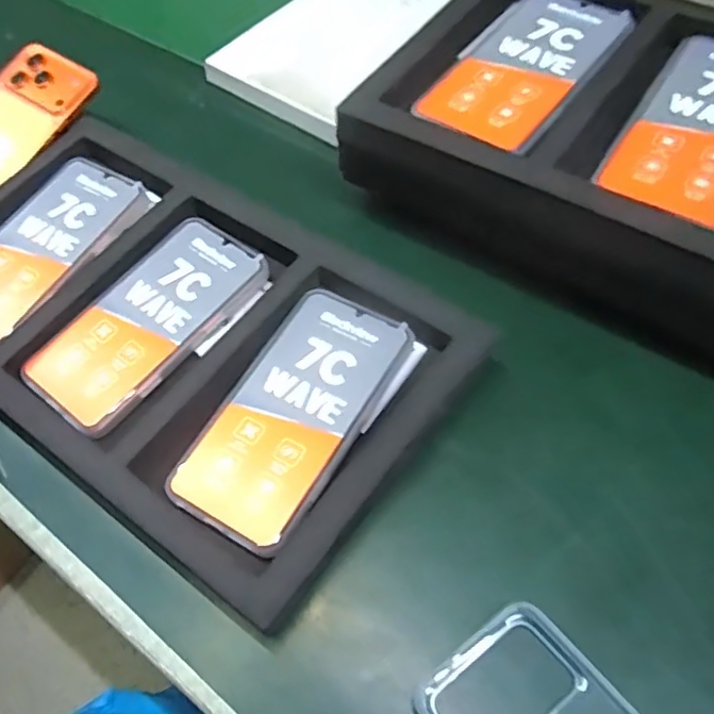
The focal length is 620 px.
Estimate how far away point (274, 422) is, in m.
0.36
